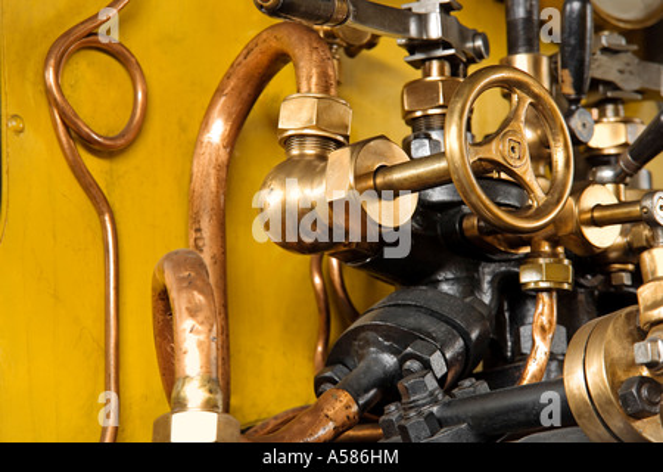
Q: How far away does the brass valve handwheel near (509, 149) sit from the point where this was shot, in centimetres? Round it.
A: Around 93 cm.
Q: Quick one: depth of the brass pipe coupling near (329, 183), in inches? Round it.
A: Around 38 in.
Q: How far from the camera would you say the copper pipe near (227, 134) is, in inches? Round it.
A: Around 44 in.
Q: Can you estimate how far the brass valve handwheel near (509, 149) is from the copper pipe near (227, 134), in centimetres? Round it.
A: Around 27 cm.
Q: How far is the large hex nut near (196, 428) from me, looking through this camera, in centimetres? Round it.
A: Around 84 cm.
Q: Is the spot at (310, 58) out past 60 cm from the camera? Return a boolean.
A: True
